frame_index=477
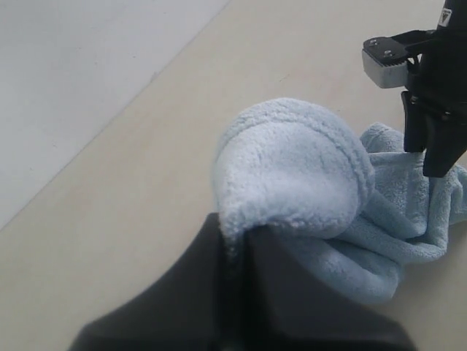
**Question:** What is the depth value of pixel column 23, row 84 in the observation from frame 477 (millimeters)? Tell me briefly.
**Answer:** Somewhere near 526 millimeters.

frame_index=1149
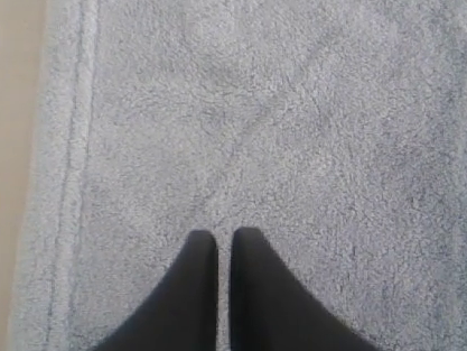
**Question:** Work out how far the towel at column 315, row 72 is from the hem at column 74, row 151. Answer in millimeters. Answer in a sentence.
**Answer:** It's about 103 millimeters.

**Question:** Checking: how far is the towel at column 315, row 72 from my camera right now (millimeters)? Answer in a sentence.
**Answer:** The towel at column 315, row 72 sits about 225 millimeters away.

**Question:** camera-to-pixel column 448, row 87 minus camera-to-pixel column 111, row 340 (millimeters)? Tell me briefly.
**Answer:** Estimated 148 millimeters.

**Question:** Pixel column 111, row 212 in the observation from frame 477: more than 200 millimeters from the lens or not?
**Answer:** Yep.

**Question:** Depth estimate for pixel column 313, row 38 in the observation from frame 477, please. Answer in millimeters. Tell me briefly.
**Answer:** About 651 millimeters.

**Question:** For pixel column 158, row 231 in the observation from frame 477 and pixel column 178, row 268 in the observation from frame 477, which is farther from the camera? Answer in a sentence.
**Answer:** Pixel column 158, row 231 in the observation from frame 477, it's more distant.

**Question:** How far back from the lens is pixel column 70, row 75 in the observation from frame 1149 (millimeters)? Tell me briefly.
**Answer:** Approximately 225 millimeters.

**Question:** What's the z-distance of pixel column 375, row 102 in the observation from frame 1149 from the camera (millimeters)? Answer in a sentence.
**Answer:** It's 222 millimeters away.

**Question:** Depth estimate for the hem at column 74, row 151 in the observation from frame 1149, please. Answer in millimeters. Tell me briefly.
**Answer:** Estimated at 219 millimeters.

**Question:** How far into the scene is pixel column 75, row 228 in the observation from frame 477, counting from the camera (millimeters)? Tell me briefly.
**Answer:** Close to 574 millimeters.

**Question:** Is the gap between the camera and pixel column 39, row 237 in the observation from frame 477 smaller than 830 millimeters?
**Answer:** Yep.

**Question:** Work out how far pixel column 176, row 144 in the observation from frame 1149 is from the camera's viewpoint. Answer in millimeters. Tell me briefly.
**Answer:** Depth: 220 millimeters.

